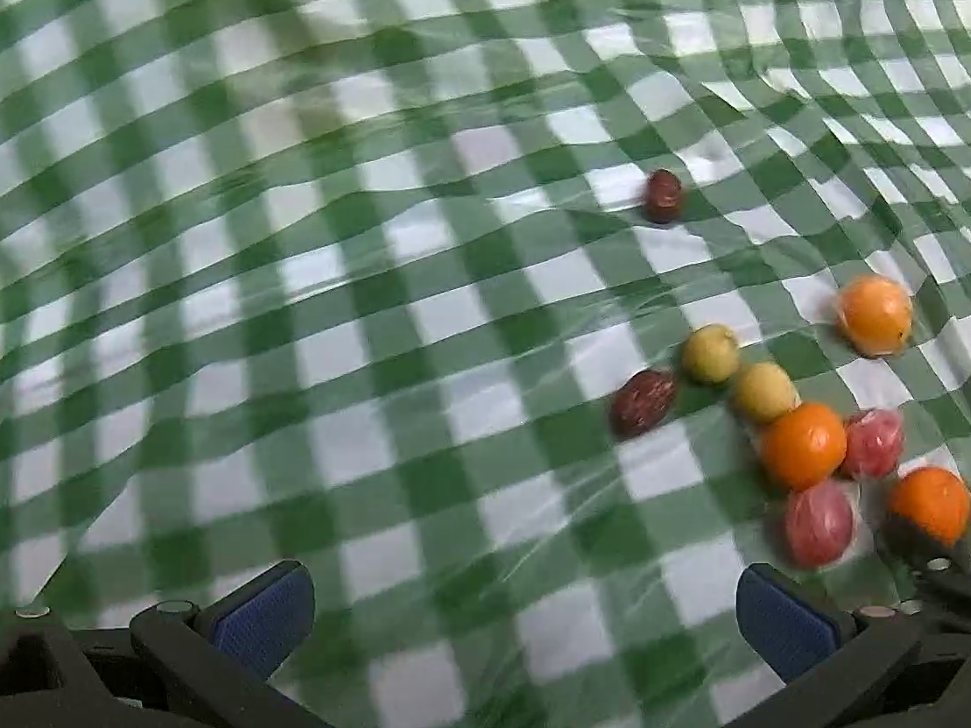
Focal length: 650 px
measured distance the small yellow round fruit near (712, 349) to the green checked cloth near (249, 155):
29.3 cm.
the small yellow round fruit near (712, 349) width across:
2.5 cm.
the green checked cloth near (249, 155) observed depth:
35.3 cm.
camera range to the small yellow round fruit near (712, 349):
28.0 cm.
